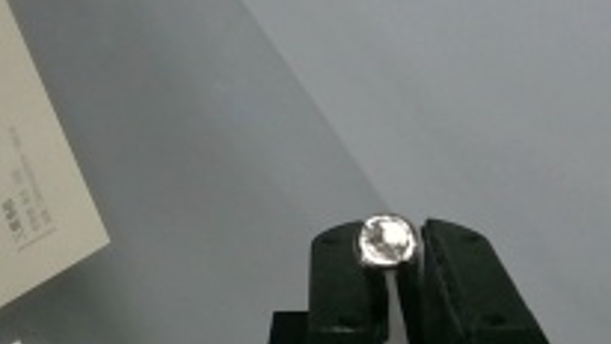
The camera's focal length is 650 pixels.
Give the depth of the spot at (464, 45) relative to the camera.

262 mm

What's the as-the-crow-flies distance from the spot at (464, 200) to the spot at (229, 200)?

82 mm

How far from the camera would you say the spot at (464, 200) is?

223 mm

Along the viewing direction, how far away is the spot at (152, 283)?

210 mm

